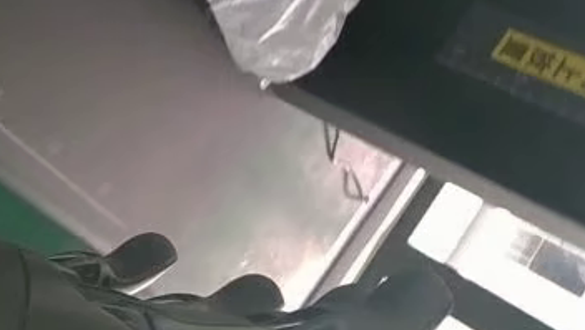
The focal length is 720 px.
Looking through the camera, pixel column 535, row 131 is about 37 centimeters away.
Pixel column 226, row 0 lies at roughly 34 centimeters from the camera.
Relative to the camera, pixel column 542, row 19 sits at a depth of 40 centimeters.
